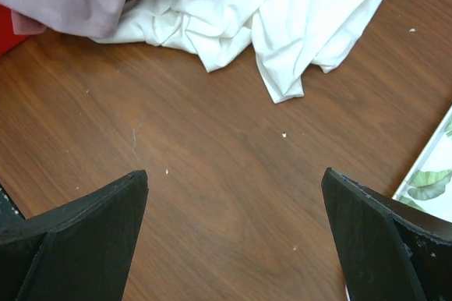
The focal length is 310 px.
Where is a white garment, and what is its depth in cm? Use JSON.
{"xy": [301, 2], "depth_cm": 32.6}
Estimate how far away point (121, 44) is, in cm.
39.4
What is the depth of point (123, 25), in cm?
37.2
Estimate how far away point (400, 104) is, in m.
0.337
